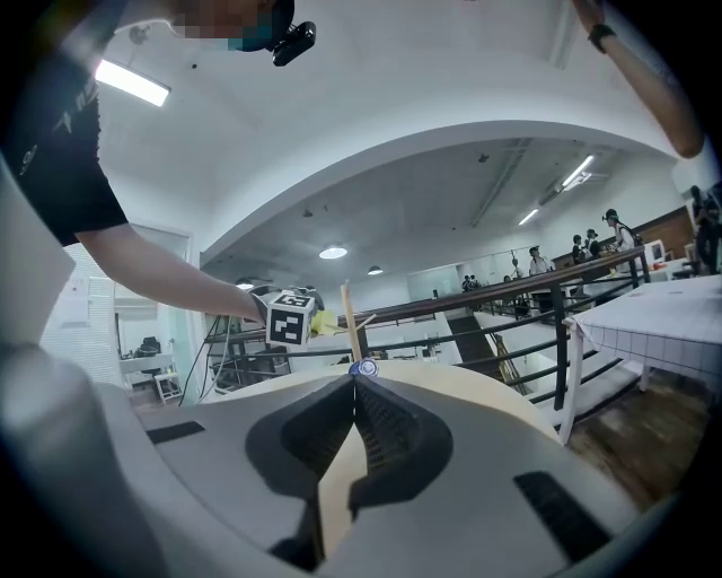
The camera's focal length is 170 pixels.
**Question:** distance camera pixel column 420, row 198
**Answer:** 3.619m

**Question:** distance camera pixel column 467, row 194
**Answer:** 3.604m

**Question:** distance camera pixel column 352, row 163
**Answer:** 1.150m

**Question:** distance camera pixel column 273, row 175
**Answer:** 1.391m

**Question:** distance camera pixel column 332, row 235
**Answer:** 4.514m

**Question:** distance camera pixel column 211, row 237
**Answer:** 1.745m

